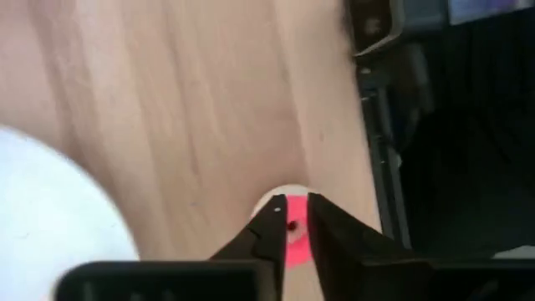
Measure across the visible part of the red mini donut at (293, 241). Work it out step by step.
Actual span: about 4.6 cm
Edge pixels: (298, 195), (298, 264)
Span in pixels = 264 - 195 = 69 px
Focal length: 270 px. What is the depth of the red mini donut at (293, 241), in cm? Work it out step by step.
Distance from the camera = focal length * actual span / span in pixels = 270 * 4.6 / 69 = 18.0 cm
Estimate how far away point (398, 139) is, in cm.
19.5
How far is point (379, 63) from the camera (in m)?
0.166
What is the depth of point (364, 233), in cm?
7.1
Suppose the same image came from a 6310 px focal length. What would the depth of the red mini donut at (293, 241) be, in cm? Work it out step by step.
Distance from the camera = focal length * actual span / span in pixels = 6310 * 4.6 / 69 = 420.7 cm
